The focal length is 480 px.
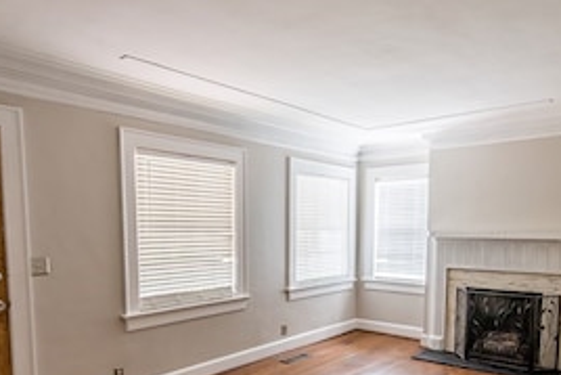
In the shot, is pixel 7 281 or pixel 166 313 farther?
pixel 166 313

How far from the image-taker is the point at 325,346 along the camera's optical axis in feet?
18.1

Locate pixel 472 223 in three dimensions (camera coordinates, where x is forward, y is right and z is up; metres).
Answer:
(5.26, 2.08, -0.44)

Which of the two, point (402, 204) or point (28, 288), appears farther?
point (402, 204)

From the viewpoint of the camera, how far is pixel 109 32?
112 inches

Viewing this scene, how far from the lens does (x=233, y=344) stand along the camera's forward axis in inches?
182

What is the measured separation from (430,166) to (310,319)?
227 cm

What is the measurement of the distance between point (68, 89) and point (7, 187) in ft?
2.70

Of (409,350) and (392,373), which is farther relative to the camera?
(409,350)

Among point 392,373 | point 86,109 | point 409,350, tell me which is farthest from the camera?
point 409,350

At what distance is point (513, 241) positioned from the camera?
16.3 feet

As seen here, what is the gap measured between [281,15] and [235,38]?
403 millimetres

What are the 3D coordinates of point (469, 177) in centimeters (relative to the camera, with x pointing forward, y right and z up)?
(533, 205, 5)

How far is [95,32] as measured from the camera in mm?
2851

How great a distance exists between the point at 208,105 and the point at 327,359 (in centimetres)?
287

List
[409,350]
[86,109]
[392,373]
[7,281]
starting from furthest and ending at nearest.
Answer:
[409,350]
[392,373]
[86,109]
[7,281]

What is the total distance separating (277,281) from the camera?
17.0 feet

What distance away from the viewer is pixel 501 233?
16.4ft

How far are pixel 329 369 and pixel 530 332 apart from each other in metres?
2.08

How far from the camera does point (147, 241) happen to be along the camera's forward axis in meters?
3.97

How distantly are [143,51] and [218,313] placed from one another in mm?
2460

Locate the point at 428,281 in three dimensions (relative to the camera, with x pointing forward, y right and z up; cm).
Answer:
(553, 173, -116)

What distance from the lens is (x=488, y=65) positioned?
135 inches
